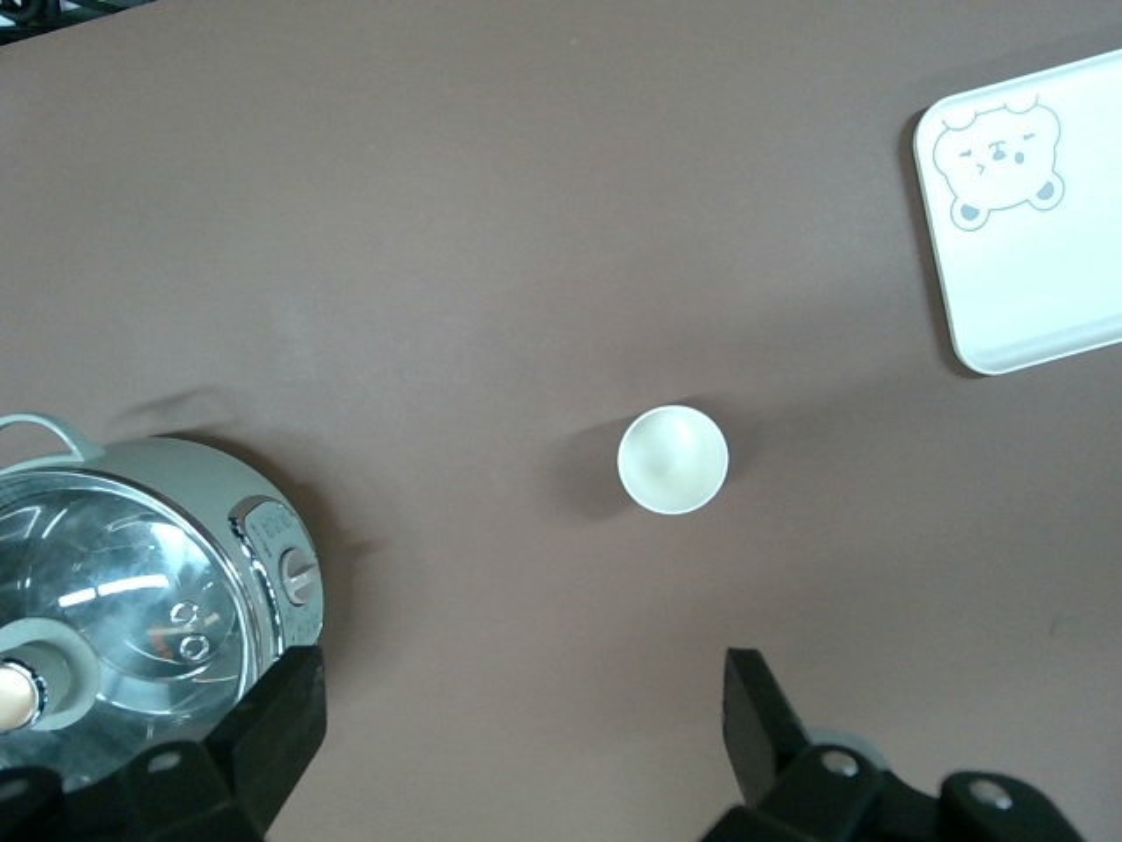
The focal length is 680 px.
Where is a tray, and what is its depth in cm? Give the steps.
Pixel: (1019, 156)
Endpoints: (1013, 81), (1069, 353)
Size in pixels = sqrt((1069 - 1013)^2 + (353 - 81)^2) = 278 px
Physical size ≈ 21.9 cm
Distance from the camera = focal length * physical size / size in pixels = 680 * 21.9 / 278 = 53.6 cm
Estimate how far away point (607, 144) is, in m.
0.53
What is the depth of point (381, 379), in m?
0.55
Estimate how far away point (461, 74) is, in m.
0.53
